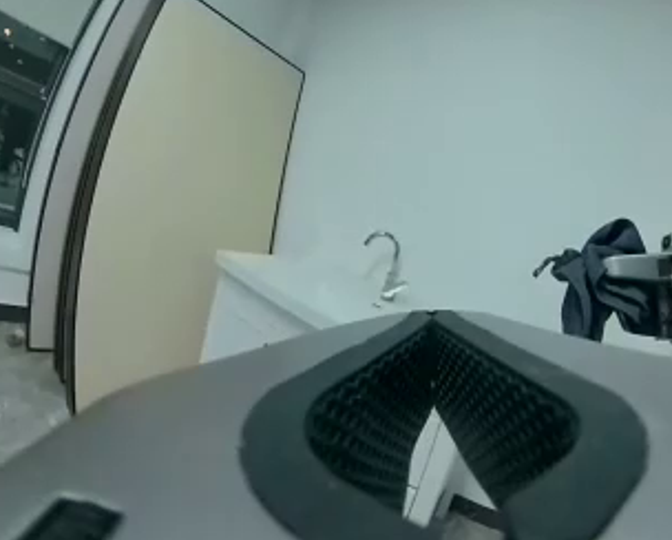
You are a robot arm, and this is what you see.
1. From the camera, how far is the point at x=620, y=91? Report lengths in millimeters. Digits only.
830
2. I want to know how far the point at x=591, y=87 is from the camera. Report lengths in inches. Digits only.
35.5
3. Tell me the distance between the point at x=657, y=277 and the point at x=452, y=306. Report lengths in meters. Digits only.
1.076
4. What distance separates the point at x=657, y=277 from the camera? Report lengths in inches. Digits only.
10.2
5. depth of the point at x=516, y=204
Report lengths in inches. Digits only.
44.8
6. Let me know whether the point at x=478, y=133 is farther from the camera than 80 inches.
No.
